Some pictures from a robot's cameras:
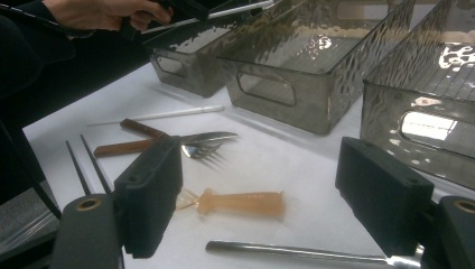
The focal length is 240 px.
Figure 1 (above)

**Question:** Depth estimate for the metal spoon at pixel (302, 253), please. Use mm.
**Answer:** 176 millimeters

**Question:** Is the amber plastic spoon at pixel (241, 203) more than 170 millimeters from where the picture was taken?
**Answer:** yes

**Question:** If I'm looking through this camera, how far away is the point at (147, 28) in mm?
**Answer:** 437 millimeters

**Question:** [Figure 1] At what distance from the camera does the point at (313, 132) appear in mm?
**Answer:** 273 millimeters

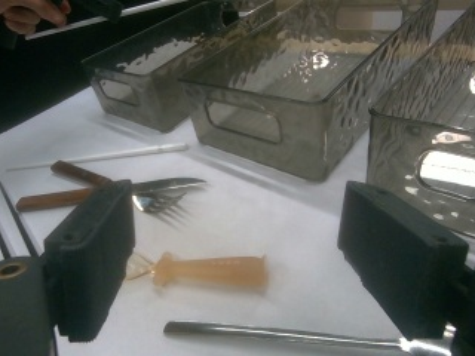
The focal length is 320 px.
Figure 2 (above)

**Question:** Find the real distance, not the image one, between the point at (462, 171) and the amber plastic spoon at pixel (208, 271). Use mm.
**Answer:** 163 millimeters

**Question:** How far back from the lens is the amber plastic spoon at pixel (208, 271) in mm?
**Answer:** 217 millimeters

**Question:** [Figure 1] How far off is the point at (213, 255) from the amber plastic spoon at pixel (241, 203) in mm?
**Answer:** 48 millimeters

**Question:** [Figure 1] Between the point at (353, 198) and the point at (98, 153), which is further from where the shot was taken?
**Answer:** the point at (98, 153)

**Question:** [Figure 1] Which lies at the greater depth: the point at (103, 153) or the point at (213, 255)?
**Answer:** the point at (103, 153)

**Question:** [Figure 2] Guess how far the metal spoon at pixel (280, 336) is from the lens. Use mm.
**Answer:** 183 millimeters

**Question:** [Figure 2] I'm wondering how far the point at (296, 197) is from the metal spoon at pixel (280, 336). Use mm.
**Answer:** 115 millimeters

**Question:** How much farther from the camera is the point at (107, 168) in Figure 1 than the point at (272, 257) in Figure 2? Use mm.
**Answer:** 84 millimeters

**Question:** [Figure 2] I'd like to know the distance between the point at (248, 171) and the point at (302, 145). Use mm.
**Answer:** 64 millimeters

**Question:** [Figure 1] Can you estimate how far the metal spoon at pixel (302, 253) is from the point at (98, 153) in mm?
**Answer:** 290 millimeters

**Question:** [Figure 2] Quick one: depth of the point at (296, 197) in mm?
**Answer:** 269 millimeters

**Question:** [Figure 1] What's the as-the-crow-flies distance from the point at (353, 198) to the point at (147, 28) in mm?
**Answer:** 458 millimeters

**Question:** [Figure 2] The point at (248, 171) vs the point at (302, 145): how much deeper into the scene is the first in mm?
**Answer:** 47 millimeters

